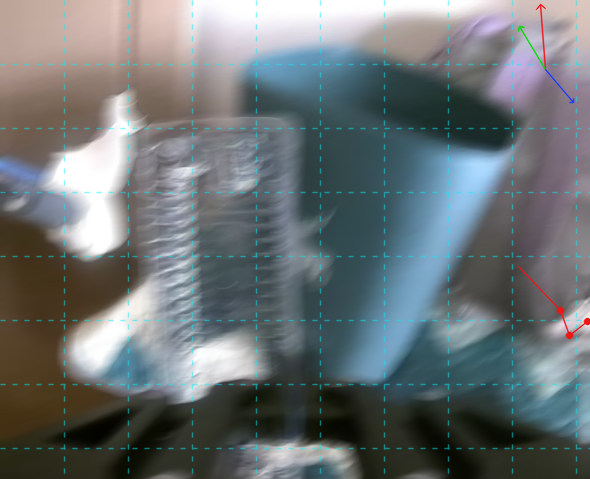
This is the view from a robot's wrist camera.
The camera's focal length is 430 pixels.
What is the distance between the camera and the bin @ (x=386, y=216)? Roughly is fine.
0.29m
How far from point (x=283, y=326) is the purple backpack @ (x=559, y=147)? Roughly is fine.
0.52m
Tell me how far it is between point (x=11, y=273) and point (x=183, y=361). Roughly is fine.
1.13m
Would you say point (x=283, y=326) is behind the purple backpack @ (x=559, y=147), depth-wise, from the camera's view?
No
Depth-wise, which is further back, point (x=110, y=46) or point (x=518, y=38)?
Point (x=110, y=46)
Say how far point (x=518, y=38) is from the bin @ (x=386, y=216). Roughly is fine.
0.45m
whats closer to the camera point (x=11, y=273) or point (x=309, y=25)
Point (x=309, y=25)
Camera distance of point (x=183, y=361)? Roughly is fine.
0.14m
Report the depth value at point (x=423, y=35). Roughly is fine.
0.65m
